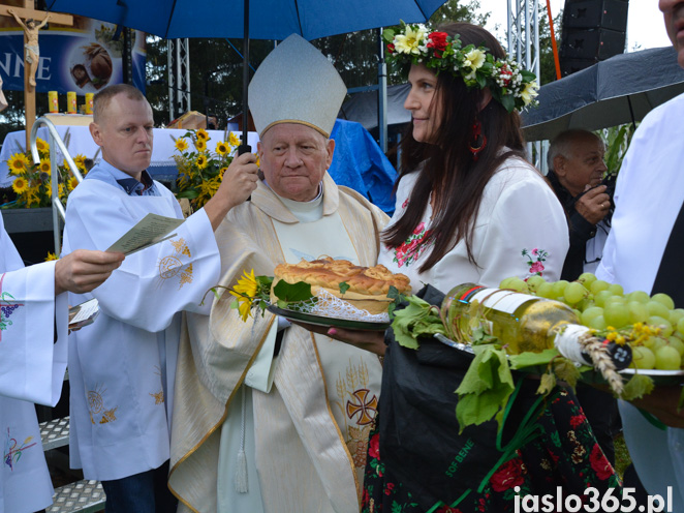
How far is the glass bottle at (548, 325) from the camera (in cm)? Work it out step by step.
Edges: (441, 311), (628, 346)
Physical size ≈ 35.6 cm
Size in the image = √((628 − 441)² + (346 − 311)²) = 190 px
Focal length ≈ 700 px
Distance from the camera = focal length × physical size ÷ size in the image = 700 × 35.6 ÷ 190 = 131.2 cm
